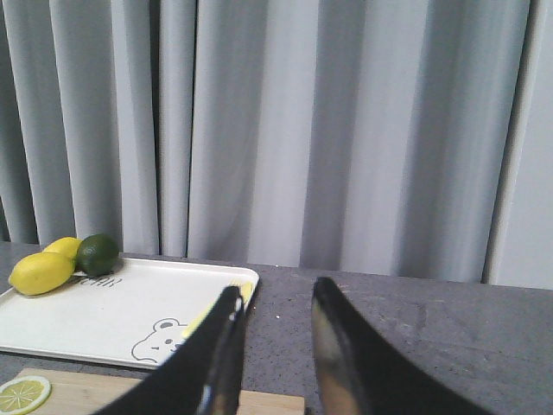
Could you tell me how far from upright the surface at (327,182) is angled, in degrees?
2
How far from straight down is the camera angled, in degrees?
71
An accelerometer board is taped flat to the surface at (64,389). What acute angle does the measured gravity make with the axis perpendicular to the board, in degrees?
1
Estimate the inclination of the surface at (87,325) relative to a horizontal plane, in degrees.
1
